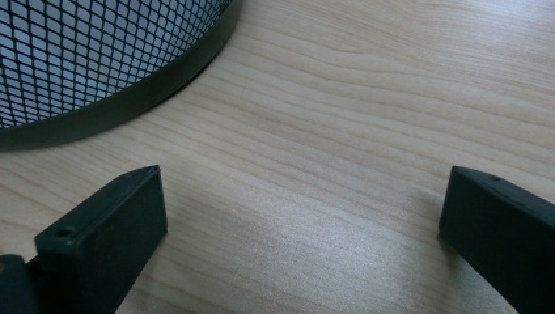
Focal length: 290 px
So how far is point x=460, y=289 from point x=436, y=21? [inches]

Just about 5.3 in.

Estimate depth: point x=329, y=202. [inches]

That's 4.3 in.

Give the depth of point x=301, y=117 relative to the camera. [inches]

Its depth is about 5.0 in.

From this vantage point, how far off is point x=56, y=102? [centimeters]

Depth: 11.0 cm.

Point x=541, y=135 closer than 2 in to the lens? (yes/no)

no

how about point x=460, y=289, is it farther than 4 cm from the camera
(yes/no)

yes

